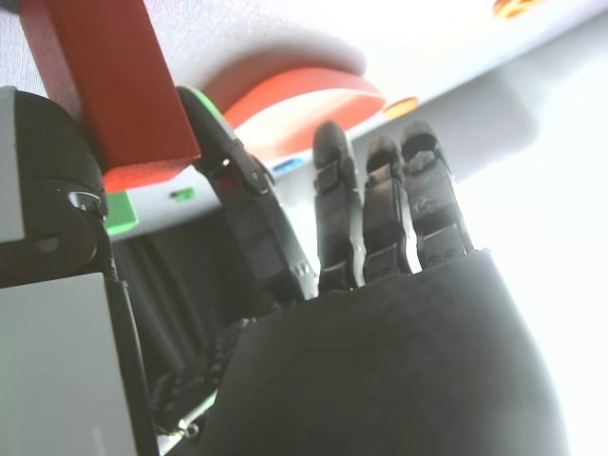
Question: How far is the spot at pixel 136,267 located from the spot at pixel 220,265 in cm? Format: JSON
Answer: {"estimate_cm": 19.4}

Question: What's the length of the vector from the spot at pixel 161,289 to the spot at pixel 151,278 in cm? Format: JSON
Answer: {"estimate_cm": 3.4}

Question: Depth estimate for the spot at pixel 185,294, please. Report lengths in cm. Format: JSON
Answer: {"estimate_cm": 78.3}

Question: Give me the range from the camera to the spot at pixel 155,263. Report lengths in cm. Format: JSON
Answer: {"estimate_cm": 77.4}

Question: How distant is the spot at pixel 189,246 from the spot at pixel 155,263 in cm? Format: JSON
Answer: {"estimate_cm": 8.8}

